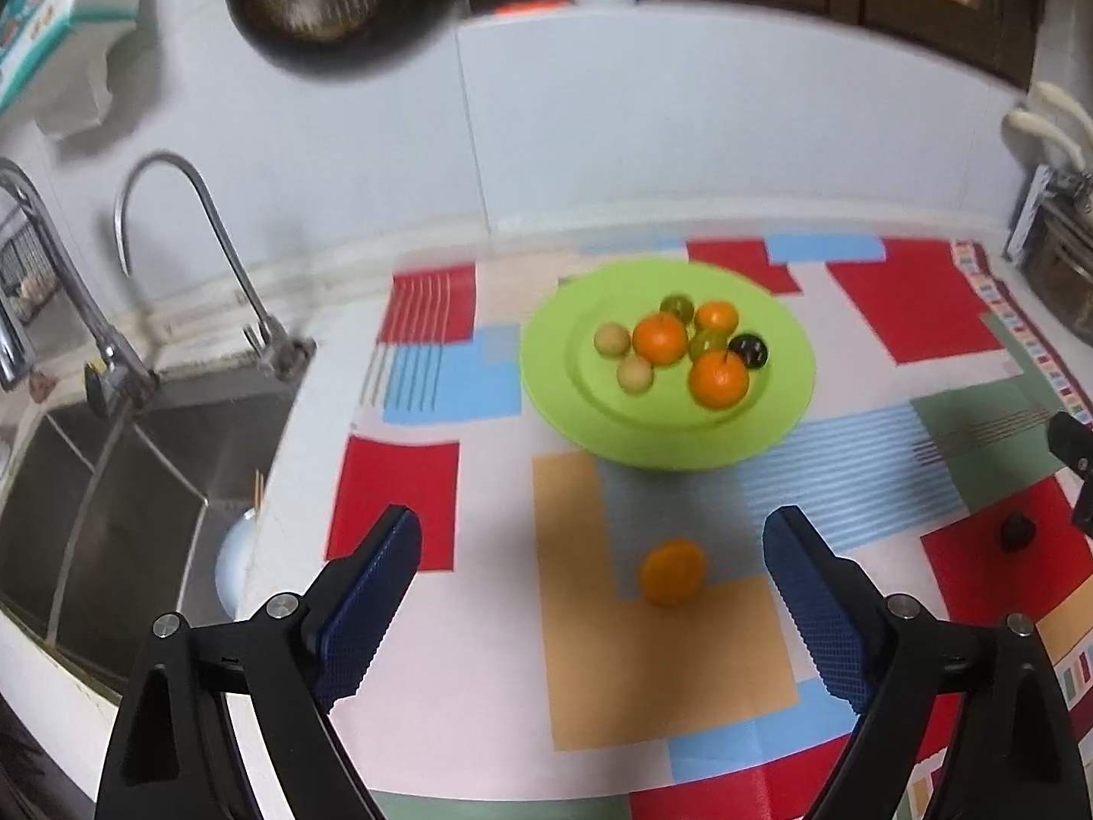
Tell me how far it is between the patchwork mat at x=887, y=301 and the curved tap at x=219, y=226. [centimetres] Number only.
61.6

In the real world, how wide is the green plate at x=781, y=392 in centimetres? Number only.
21.8

Estimate the distance from the camera to the loose orange at x=672, y=572. [centimetres] Number only.
21.7

